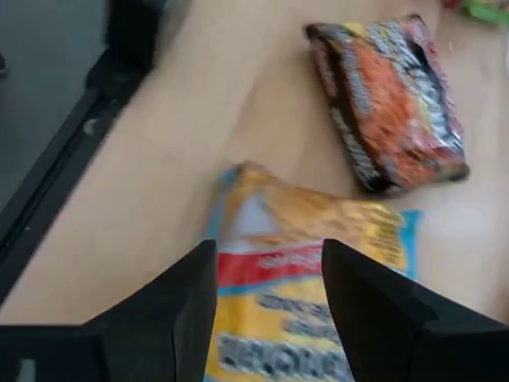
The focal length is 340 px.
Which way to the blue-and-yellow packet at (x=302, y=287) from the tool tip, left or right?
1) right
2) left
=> 1
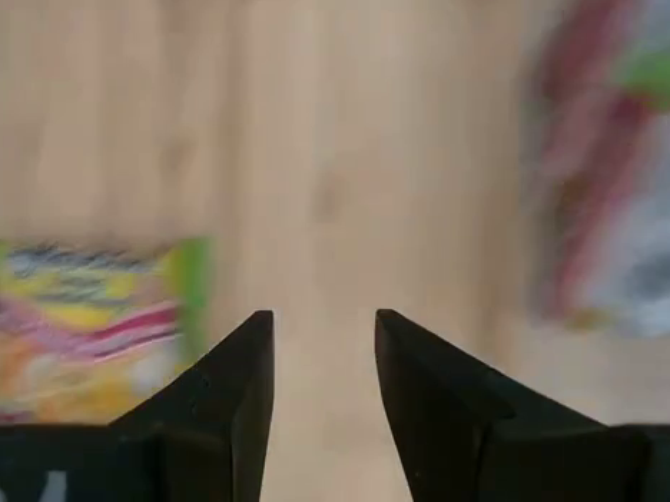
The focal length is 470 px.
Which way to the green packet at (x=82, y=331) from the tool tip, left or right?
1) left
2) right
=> 1
